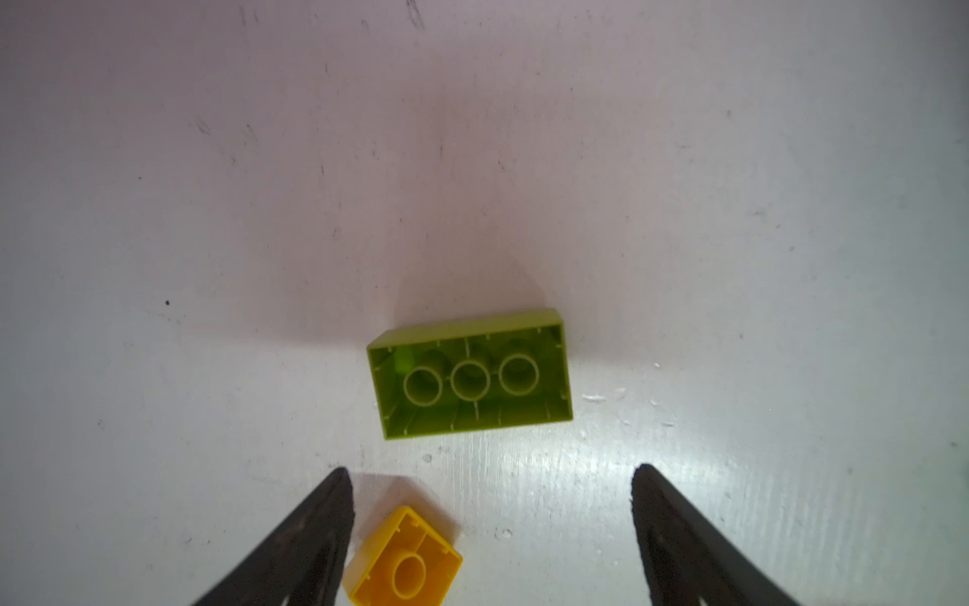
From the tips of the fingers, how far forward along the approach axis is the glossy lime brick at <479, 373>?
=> Around 3 centimetres forward.
